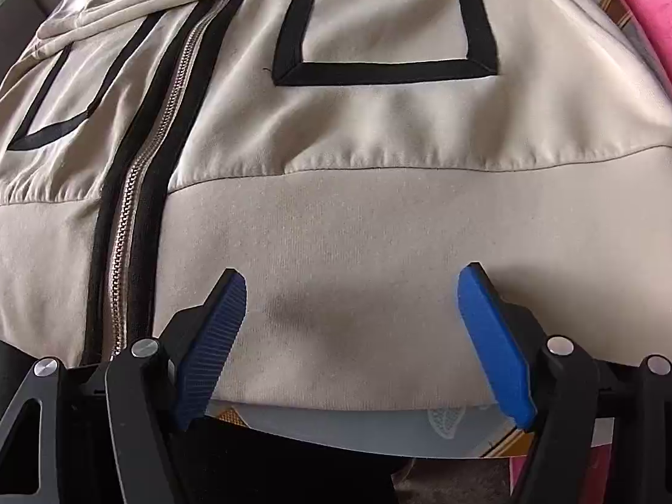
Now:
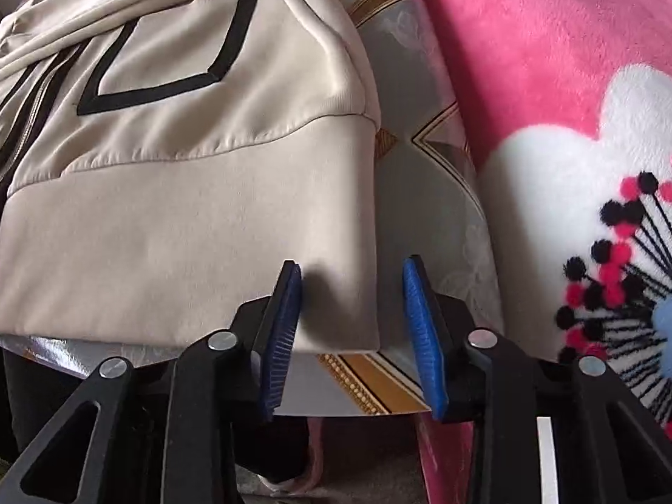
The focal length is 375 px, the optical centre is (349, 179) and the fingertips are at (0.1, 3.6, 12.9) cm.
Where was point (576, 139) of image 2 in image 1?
out of view
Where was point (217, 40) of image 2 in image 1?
[453, 21]
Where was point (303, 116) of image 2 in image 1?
[638, 140]
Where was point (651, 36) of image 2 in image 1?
out of view
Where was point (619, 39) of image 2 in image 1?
out of view
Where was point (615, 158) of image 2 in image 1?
out of view
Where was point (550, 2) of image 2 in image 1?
out of view
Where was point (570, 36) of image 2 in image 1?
out of view
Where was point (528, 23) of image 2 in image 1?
out of view
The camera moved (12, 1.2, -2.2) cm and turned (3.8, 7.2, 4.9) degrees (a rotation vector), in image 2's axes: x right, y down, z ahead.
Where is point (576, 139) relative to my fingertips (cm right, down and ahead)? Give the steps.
Match in image 1: out of view, so can't triangulate
Depth ≈ 15.2 cm
Right of the camera ≈ 10.7 cm
Down from the camera ≈ -1.9 cm
Offset = (right, down, depth) − fingertips = (10.7, -1.9, 15.2) − (0.1, 3.6, 12.9) = (10.6, -5.5, 2.3) cm
Between the fingers? no
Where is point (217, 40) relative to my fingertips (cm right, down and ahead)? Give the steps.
Match in image 1: (453, 21)
Lens distortion: too large to triangulate
Depth ≈ 23.3 cm
Right of the camera ≈ -9.0 cm
Down from the camera ≈ -9.6 cm
Offset = (right, down, depth) − fingertips = (-9.0, -9.6, 23.3) − (0.1, 3.6, 12.9) = (-9.1, -13.2, 10.4) cm
Between the fingers? no
